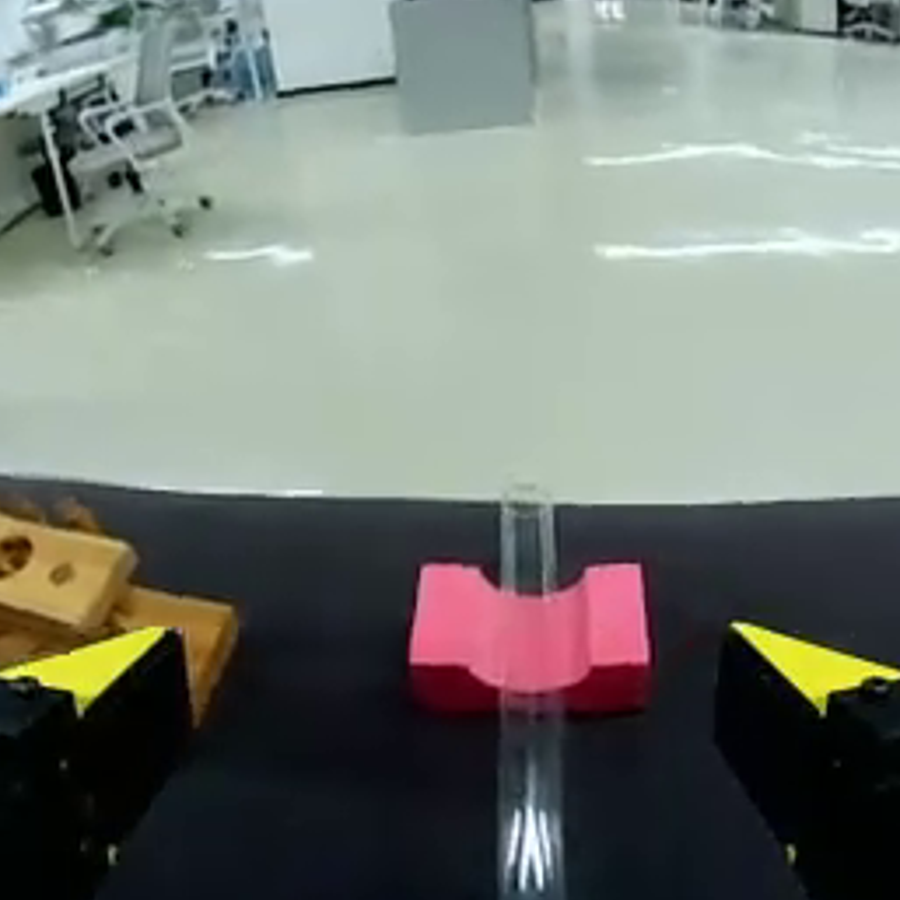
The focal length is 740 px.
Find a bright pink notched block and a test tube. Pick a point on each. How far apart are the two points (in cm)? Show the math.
Bright pink notched block: at (576, 646), depth ≈ 23.9 cm
Test tube: at (530, 754), depth ≈ 23.2 cm
Offset across the image ≈ 4.2 cm
Depth offset = 23.9 − 23.2 = 0.7 cm
Distance = √(offset across the image² + depth offset²) = √(4.2² + 0.7²) = 4.3 cm
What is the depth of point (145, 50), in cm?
287.8
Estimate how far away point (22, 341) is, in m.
2.27
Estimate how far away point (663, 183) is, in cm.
293.0
